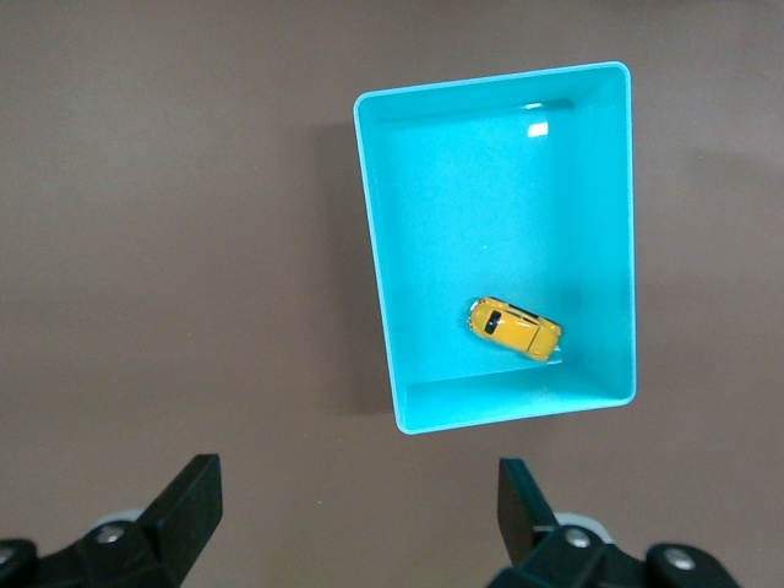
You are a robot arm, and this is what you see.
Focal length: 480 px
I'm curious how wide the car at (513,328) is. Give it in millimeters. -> 45
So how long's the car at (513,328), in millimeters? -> 105
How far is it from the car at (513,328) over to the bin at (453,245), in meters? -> 0.113
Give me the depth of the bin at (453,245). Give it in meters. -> 0.532
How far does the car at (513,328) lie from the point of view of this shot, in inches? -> 20.5
